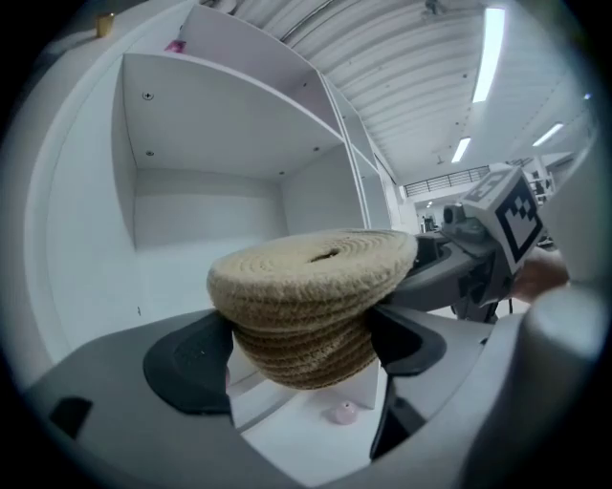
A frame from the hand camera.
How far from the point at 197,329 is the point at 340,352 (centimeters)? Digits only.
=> 8.8
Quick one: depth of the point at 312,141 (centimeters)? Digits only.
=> 26.5
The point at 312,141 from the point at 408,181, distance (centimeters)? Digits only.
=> 497.6
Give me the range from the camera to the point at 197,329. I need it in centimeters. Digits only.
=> 6.0
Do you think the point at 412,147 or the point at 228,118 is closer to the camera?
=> point at 228,118
